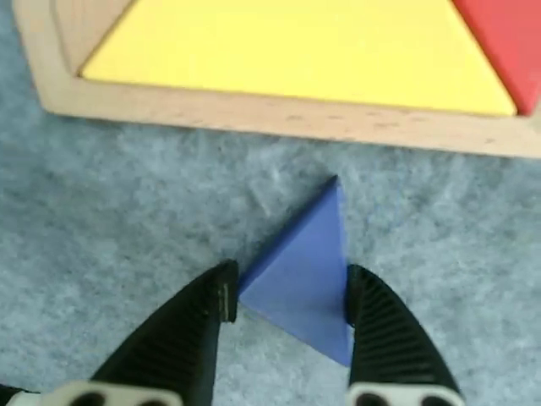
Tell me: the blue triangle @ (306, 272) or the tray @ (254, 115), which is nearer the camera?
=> I'd say the tray.
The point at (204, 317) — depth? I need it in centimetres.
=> 9.6 centimetres or so.
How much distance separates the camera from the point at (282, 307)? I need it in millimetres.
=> Somewhere near 118 millimetres.
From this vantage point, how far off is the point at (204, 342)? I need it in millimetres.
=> Maybe 90 millimetres.
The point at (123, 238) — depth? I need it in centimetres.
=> About 12.0 centimetres.
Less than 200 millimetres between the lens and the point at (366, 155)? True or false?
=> True
